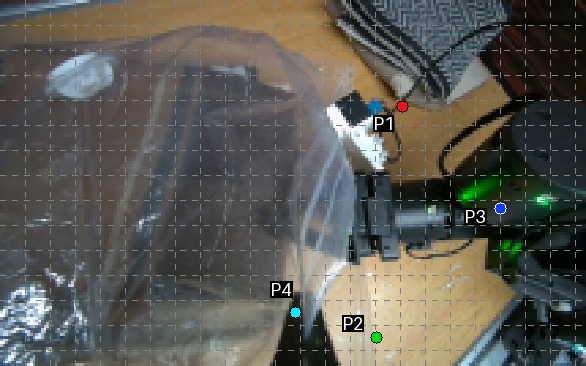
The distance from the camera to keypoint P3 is 13.7cm.
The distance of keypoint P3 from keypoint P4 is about 15.2cm.
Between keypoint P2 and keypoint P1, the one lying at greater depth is keypoint P1.
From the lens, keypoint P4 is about 7.9cm away.
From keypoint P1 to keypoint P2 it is 35.8cm.
